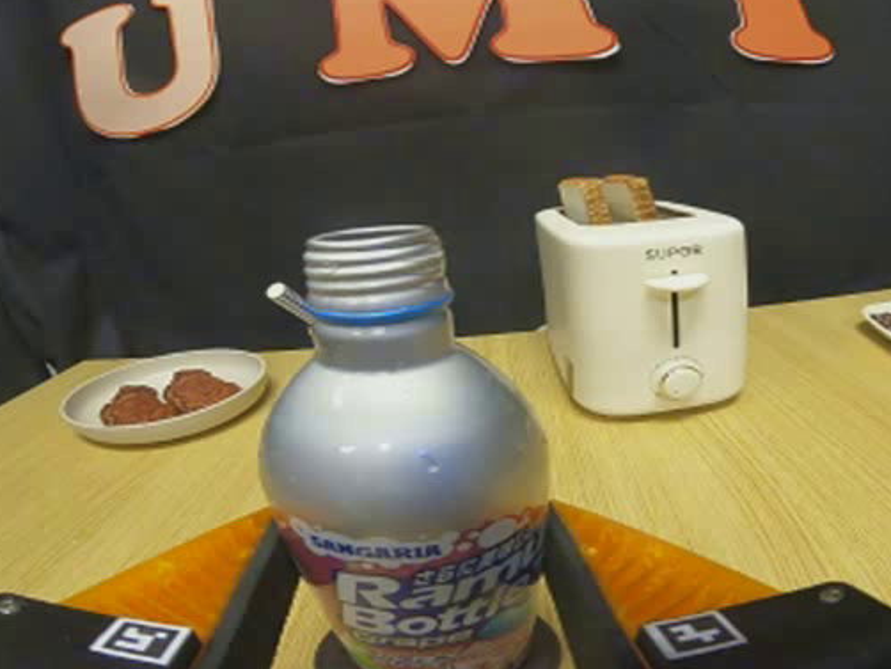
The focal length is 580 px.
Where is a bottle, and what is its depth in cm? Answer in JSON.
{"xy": [405, 462], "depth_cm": 10.6}
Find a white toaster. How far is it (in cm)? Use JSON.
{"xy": [680, 346], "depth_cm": 34.3}
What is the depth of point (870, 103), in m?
0.523
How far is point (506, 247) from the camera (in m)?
0.732
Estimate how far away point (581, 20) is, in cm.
59.7
